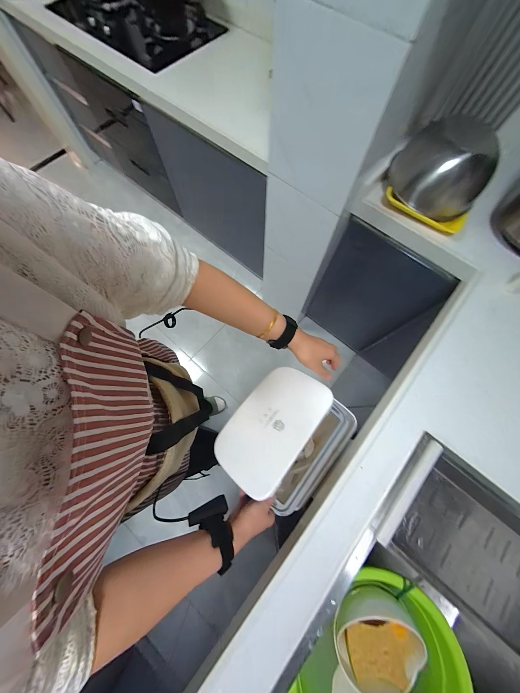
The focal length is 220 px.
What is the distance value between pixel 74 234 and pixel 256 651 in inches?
23.48

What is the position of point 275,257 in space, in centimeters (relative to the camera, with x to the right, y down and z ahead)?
(6.7, -37.9, 94.4)

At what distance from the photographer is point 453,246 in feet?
1.816

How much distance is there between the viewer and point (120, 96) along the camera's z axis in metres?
0.992

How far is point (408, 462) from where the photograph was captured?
414mm

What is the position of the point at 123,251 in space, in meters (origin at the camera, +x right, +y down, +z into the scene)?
(-0.128, -0.089, 0.209)

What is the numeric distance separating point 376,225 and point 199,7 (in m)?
1.163

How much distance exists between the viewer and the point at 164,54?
944 millimetres

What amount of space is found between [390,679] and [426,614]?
0.392 ft

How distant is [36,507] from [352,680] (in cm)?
63.4

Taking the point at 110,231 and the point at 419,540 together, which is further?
the point at 419,540

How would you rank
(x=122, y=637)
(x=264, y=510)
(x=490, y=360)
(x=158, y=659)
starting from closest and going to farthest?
(x=122, y=637) → (x=264, y=510) → (x=490, y=360) → (x=158, y=659)

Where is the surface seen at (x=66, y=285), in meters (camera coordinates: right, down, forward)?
(-0.154, -0.049, 0.177)

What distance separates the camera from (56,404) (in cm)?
16.4

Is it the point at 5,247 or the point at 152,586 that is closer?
the point at 5,247

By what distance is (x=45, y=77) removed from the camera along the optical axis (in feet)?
4.234

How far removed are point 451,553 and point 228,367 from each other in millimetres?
1092

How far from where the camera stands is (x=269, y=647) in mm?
337

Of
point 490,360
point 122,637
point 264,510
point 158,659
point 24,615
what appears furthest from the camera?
point 158,659

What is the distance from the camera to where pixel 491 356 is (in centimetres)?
48.4

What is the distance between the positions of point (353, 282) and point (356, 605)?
1011 millimetres

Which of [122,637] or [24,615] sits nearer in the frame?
[24,615]

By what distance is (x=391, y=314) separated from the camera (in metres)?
0.991
